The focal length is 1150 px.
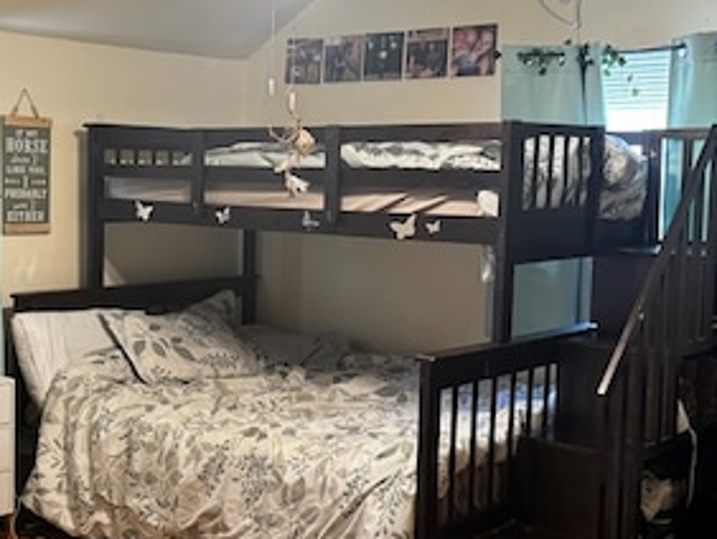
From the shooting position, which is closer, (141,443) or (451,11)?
(141,443)

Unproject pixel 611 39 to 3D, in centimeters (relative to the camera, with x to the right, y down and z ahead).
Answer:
(97, -90, 467)

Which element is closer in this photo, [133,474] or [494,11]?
[133,474]

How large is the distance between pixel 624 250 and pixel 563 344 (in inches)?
19.0

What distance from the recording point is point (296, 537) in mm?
3705

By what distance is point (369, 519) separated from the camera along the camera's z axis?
11.6ft

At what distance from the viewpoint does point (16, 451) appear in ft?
14.7

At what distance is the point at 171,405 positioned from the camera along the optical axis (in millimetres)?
4276

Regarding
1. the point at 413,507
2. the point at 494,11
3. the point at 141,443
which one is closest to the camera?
the point at 413,507

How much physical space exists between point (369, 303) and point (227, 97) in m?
1.29

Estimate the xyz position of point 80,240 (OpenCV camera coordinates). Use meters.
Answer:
(-1.23, -0.13, 5.01)

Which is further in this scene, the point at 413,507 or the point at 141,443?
the point at 141,443

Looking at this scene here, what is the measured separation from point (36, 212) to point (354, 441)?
1835 millimetres

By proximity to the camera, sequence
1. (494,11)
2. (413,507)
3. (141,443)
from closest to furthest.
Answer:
1. (413,507)
2. (141,443)
3. (494,11)

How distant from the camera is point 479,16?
197 inches

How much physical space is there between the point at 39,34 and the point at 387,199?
1760 millimetres

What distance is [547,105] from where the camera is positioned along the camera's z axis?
15.3ft

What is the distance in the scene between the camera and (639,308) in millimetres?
3584

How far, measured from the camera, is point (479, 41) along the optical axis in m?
5.02

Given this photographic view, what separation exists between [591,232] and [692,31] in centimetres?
96

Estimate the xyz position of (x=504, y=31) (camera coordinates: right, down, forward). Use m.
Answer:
(0.60, -0.99, 4.93)

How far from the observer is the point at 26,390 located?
14.8 feet

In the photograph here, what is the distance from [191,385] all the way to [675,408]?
183 centimetres
